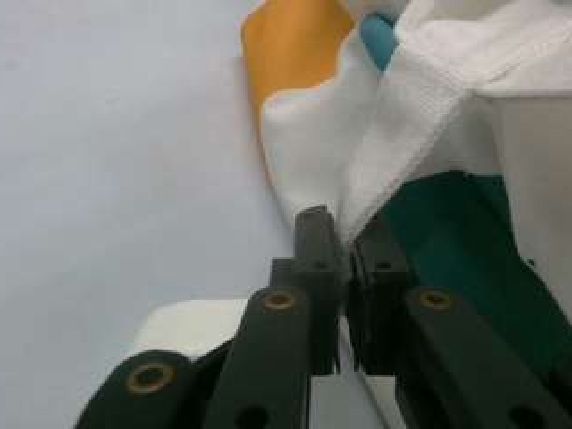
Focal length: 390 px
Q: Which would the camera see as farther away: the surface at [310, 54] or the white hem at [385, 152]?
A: the surface at [310, 54]
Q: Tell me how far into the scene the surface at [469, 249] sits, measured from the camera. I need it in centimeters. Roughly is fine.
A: 11 centimeters
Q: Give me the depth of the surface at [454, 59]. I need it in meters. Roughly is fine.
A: 0.08 meters
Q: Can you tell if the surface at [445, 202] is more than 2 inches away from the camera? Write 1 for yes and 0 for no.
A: 1
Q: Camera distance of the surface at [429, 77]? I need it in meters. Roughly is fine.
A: 0.08 meters
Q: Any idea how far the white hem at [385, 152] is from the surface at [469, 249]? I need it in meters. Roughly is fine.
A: 0.05 meters
